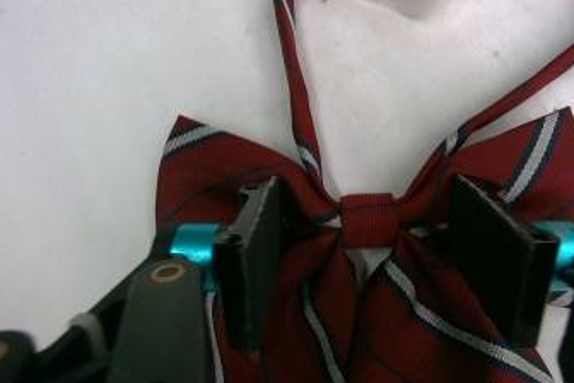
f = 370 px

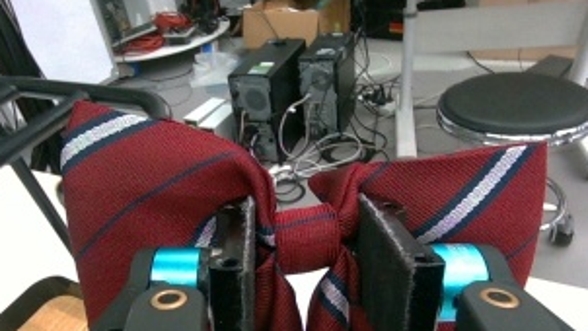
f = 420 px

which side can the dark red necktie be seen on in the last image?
left
